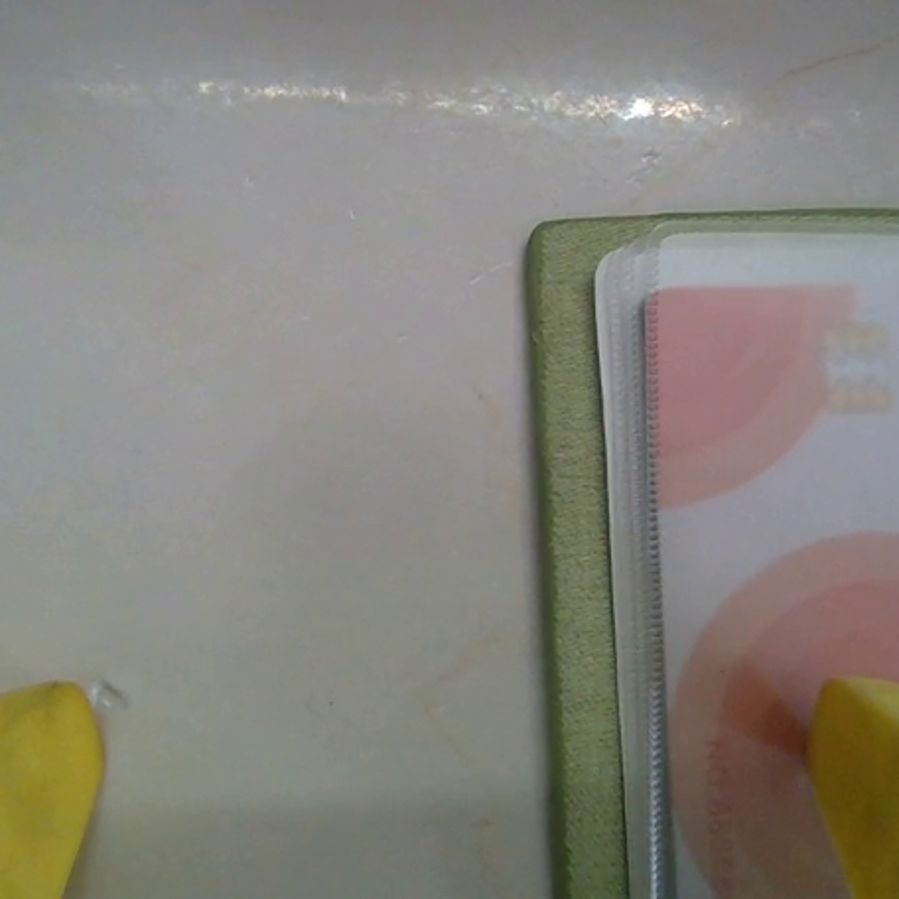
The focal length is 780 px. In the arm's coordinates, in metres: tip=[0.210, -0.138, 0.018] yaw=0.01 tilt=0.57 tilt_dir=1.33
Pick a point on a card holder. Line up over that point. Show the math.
Card holder: at (564, 554)
Going straight down, the gripper lands at: (441, 708)
Error right in the image: about 0.016 m
Error up in the image: about 0.019 m
Image right, in the arm's axes = (cos(yaw), sin(yaw)) = (cos(0.01), sin(0.01)) = (1.000, 0.010)
Image up, in the arm's axes = (-sin(yaw), cos(yaw)) = (-0.010, 1.000)
Move = error right * image right + error up * image up = 0.016 * (1.000, 0.010) + 0.019 * (-0.010, 1.000) = (0.016, 0.019) m
New position = tip + move = (0.210, -0.138) + (0.016, 0.019) = (0.226, -0.119) m
Length of the move = sqrt(0.016^2 + 0.019^2) = 0.025 m
Lined up to begin with (within 0.02 m)? 0.025 >= 0.02, so no
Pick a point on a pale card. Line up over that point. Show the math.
Pale card: at (830, 456)
Going straight down, the gripper lands at: (441, 708)
Error right in the image: about 0.049 m
Error up in the image: about 0.032 m
Image right, in the arm's axes = (cos(yaw), sin(yaw)) = (cos(0.01), sin(0.01)) = (1.000, 0.010)
Image up, in the arm's axes = (-sin(yaw), cos(yaw)) = (-0.010, 1.000)
Move = error right * image right + error up * image up = 0.049 * (1.000, 0.010) + 0.032 * (-0.010, 1.000) = (0.049, 0.032) m
New position = tip + move = (0.210, -0.138) + (0.049, 0.032) = (0.259, -0.106) m
Length of the move = sqrt(0.049^2 + 0.032^2) = 0.059 m
Lined up to begin with (within 0.02 m)? 0.059 >= 0.02, so no
